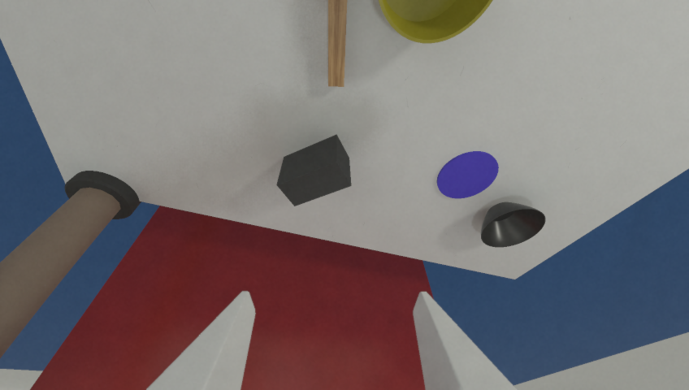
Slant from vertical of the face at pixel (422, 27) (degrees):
10°
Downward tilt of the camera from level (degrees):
47°
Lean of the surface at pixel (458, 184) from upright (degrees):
90°
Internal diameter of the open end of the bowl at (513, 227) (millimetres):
100 mm
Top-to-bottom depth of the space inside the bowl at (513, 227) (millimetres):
41 mm
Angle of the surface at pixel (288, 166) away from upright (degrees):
0°
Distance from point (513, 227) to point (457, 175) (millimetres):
176 mm
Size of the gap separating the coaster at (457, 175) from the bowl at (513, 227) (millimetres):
41 mm
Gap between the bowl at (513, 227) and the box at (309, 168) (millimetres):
254 mm
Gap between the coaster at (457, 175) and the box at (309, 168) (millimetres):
146 mm
